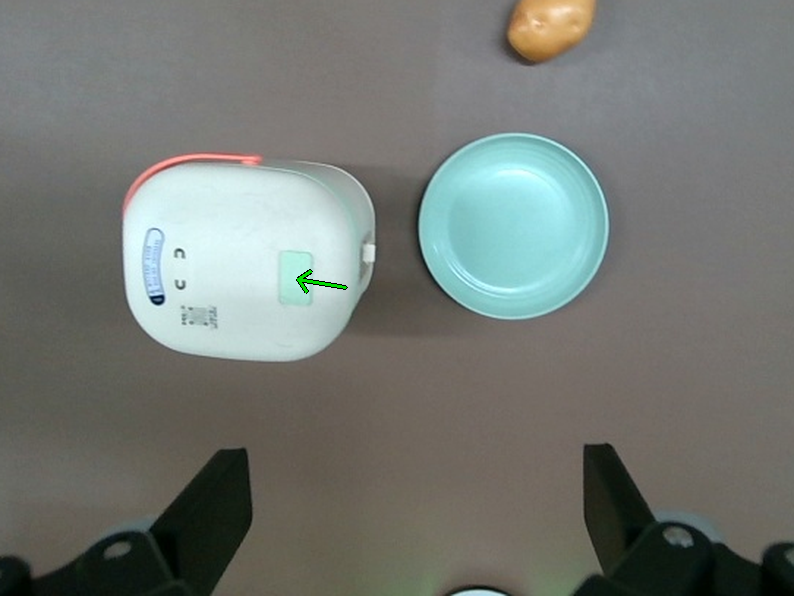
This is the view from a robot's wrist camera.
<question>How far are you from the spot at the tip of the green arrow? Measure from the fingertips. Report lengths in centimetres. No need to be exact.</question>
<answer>32 cm</answer>
